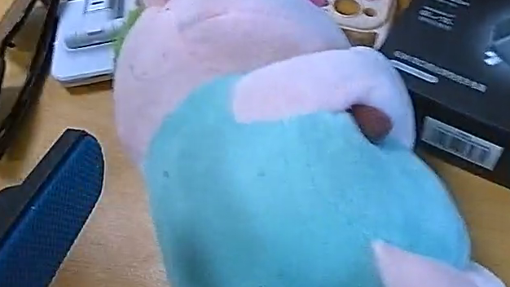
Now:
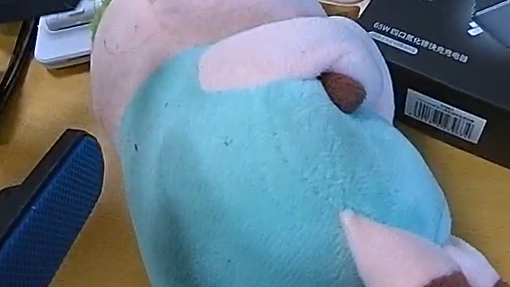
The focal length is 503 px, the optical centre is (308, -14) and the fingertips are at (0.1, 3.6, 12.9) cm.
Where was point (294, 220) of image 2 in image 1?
[327, 249]
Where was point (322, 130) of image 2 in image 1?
[354, 162]
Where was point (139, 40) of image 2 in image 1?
[168, 67]
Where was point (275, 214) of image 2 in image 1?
[310, 243]
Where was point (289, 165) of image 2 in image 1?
[323, 196]
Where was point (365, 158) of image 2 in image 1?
[395, 189]
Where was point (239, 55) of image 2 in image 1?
[272, 87]
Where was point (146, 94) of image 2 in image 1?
[176, 122]
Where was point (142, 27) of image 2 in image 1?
[171, 54]
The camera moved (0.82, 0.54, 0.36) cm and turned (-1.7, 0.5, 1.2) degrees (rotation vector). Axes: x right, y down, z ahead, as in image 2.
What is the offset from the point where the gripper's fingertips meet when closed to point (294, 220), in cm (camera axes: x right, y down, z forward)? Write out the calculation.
Same point in image 1: (327, 249)
Lens distortion: too large to triangulate
Depth ≈ 10.8 cm
Right of the camera ≈ -0.3 cm
Down from the camera ≈ 5.4 cm
Offset = (right, down, depth) - fingertips = (-0.3, 5.4, 10.8) - (0.1, 3.6, 12.9) = (-0.4, 1.8, -2.1) cm
Between the fingers? maybe
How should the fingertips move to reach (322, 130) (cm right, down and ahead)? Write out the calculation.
Same point in image 1: (354, 162)
Lens distortion: small
With the camera's turn undone = (354, 162) rotated by (1.7, -0.5, -1.2) degrees = (353, 144)
Disparity in x = 353 - 322 = 31 px
Pixels from centre = 353 - 308 = 45 px
Depth = (focal length * move right - pixels from centre * move ahead) / disparity = (503 * 0.82 - 45 * 0.36) / 31 = (412.46 - 16.2) / 31 = 396.26 / 31 = 12.8 cm
Right of the camera = (x - centre x) * depth / focal length = (322 - 308) * 12.8 / 503 = 0.4 cm
Down from the camera = (y - centre y) * depth / focal length = (130 - (-14)) * 12.8 / 503 = 3.7 cm
Offset = (right, down, depth) - fingertips = (0.4, 3.7, 12.8) - (0.1, 3.6, 12.9) = (0.3, 0.1, -0.1) cm
Between the fingers? yes
